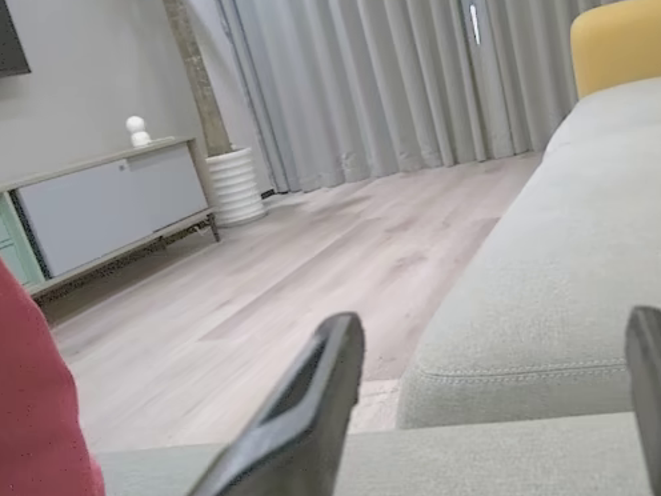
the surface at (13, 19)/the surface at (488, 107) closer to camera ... the surface at (13, 19)
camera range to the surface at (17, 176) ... 2.81 m
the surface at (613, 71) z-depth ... 2.44 m
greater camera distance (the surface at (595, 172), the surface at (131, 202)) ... the surface at (131, 202)
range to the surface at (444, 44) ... 3.53 m
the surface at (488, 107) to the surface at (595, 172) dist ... 2.62 m
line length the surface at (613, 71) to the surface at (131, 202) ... 1.94 m
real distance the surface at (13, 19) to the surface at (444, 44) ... 1.92 m
